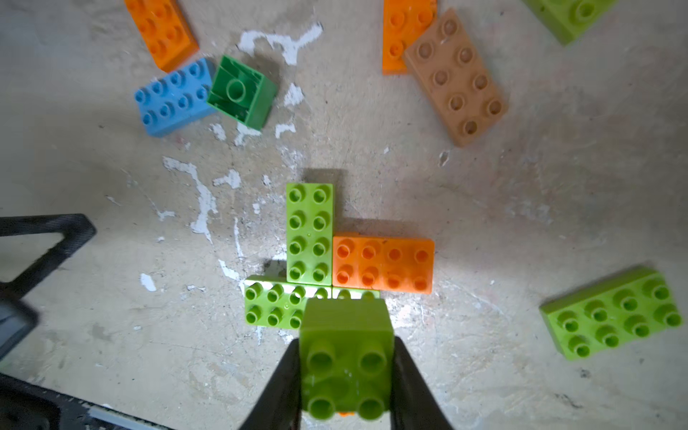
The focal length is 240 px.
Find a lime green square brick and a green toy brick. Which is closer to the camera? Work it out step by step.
Lime green square brick: at (346, 365), depth ≈ 7.9 cm
Green toy brick: at (309, 234), depth ≈ 16.0 cm
Comparison: 7.9 < 16.0
Closer to the camera: lime green square brick
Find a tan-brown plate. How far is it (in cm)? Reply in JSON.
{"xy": [455, 79], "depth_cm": 13.9}
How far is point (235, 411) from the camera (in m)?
0.208
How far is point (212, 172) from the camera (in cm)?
18.8
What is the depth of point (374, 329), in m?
0.079
